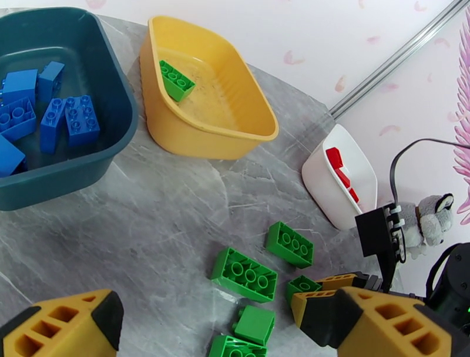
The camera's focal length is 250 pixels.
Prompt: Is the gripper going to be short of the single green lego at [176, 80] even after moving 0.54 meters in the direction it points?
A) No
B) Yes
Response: A

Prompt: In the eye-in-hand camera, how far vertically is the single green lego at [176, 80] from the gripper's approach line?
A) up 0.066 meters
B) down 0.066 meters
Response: A

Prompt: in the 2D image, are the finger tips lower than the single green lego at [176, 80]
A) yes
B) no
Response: A

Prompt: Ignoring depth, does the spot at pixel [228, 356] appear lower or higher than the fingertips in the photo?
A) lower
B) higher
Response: A

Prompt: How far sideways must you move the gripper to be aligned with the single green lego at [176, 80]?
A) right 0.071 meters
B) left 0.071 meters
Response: B

